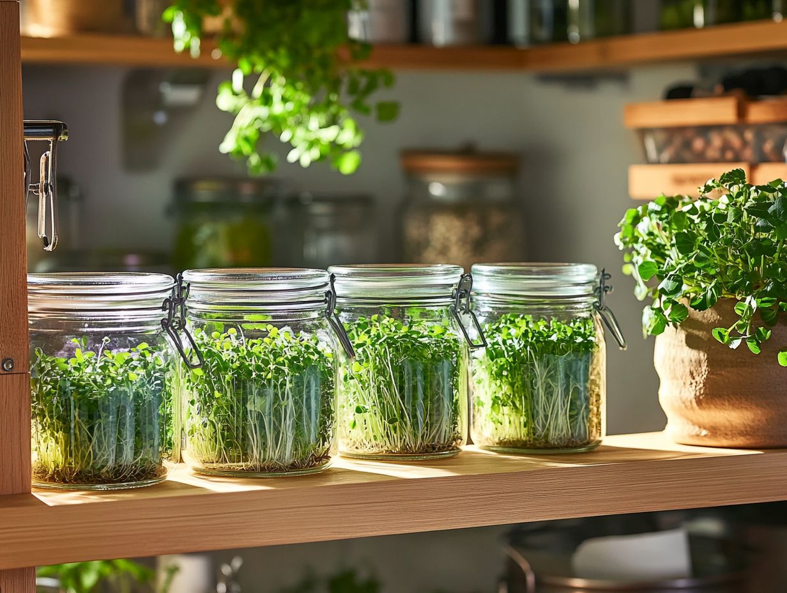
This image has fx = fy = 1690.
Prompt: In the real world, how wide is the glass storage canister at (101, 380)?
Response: About 9.3 centimetres

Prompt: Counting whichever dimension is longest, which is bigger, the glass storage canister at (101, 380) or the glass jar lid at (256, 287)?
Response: The glass storage canister

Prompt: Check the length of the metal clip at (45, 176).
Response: About 8.6 centimetres

